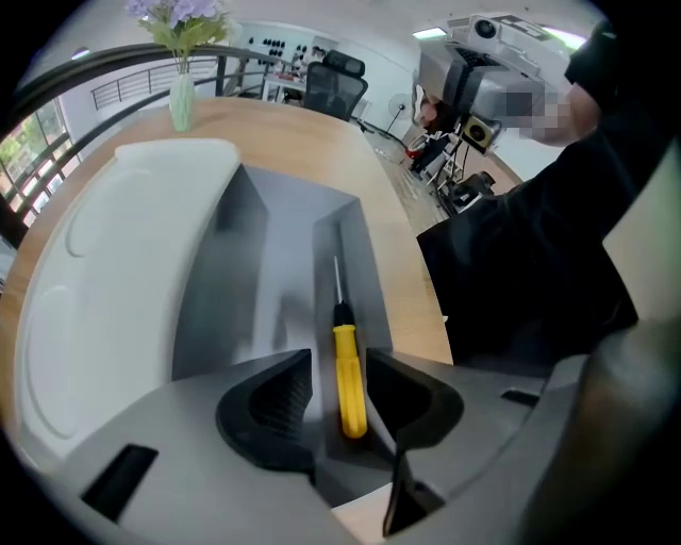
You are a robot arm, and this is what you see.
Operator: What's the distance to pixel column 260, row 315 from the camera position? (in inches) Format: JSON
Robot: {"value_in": 4.7}
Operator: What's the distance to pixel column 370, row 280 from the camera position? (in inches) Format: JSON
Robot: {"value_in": 5.0}
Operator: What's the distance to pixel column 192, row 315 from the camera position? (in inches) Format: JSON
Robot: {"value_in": 3.8}
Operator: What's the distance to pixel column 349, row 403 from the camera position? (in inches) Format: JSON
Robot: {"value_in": 4.1}
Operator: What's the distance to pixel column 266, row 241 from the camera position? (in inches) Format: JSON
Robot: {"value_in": 5.9}
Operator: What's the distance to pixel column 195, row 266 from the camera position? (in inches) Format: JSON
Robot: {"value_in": 4.3}
